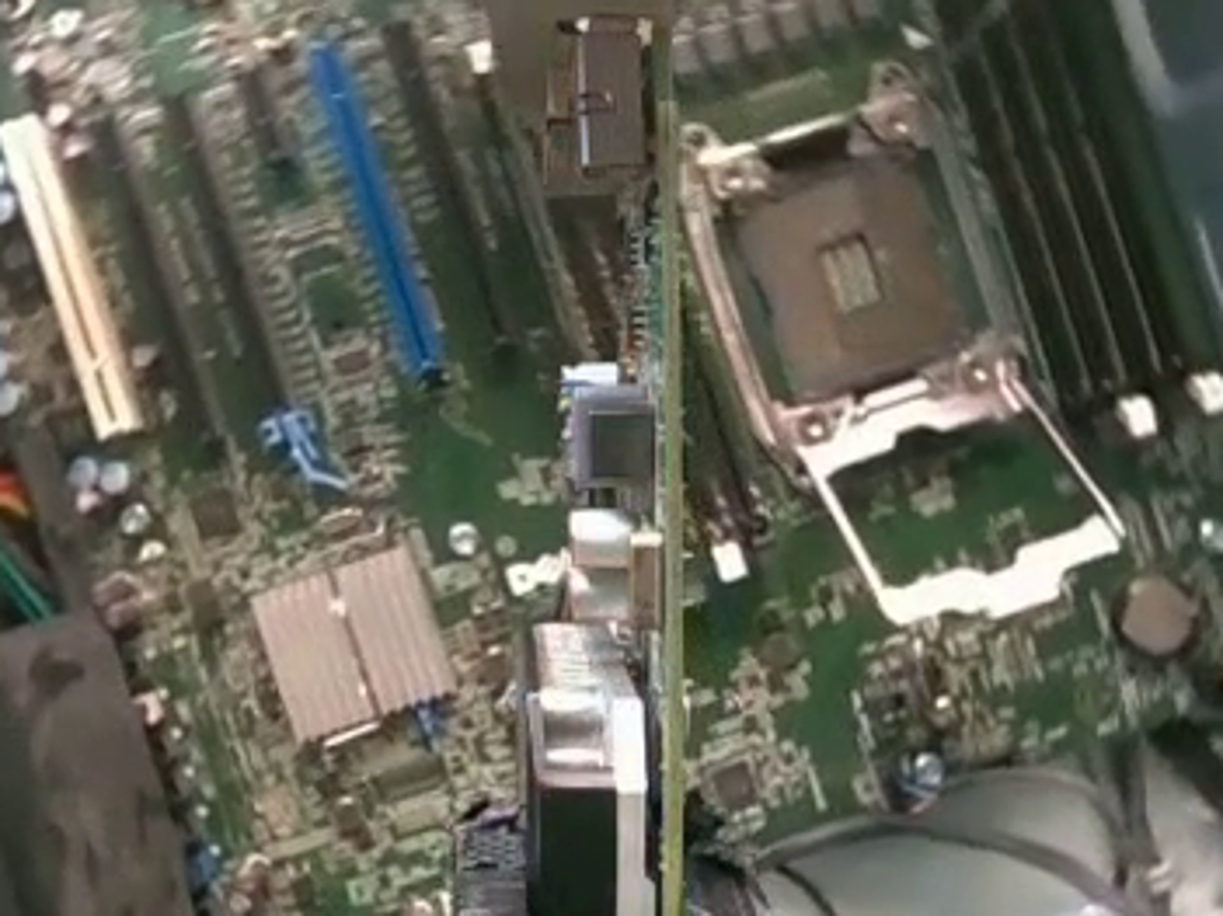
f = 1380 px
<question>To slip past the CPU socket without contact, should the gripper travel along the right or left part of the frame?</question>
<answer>Left.</answer>
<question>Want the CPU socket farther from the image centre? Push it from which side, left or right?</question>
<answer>Left.</answer>
